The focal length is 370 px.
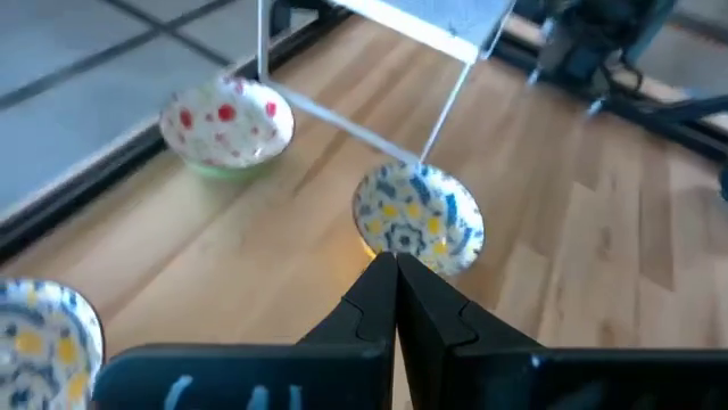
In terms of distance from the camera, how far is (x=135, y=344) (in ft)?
0.88

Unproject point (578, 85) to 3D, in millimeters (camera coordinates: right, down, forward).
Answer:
(343, -198, 591)

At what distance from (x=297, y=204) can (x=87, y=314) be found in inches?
7.51

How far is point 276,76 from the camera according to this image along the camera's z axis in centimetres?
47.8

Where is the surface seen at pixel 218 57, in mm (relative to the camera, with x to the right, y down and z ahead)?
(-729, -746, 1811)

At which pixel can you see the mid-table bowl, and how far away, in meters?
(419,216), 0.373 meters

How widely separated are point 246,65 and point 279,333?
0.33m

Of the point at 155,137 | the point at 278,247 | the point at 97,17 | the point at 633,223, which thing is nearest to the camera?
the point at 278,247

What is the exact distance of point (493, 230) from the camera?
40.2cm

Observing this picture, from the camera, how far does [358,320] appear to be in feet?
0.21

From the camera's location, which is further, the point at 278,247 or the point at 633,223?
the point at 633,223

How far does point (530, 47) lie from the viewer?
634 millimetres

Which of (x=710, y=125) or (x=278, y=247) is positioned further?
(x=710, y=125)

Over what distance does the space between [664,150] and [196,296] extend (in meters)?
0.68

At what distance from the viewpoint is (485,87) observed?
22.24 inches

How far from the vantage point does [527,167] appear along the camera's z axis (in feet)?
1.55

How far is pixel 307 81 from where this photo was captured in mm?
487

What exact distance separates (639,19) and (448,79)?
0.26 meters
